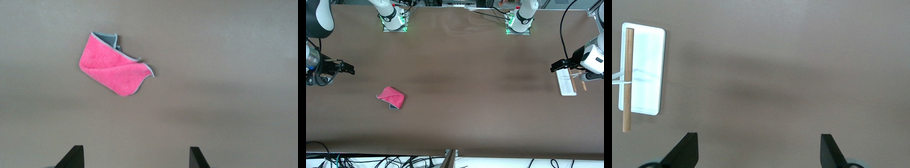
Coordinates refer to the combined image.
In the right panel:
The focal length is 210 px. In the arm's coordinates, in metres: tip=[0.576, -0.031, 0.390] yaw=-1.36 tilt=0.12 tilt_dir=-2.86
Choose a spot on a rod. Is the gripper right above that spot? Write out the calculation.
Rod: pixel (628, 80)
Where the gripper would land: (768, 52)
Error right in the picture ≈ -0.304 m
Error up in the picture ≈ -0.036 m
Picture right, in the arm's axes = (cos(yaw), sin(yaw)) = (cos(-1.36), sin(-1.36)) = (0.209, -0.978)
Picture up, in the arm's axes = (-sin(yaw), cos(yaw)) = (0.978, 0.209)
Move = error right × picture right + error up × picture up = -0.304 × (0.209, -0.978) + (-0.036) × (0.978, 0.209) = (-0.099, 0.290) m
Goal = tip + move = (0.576, -0.031) + (-0.099, 0.290) = (0.477, 0.259) m
Length of the move = √((-0.099)² + 0.290²) = 0.306 m
Lined up (within 0.02 m)? 0.306 ≥ 0.02, so no
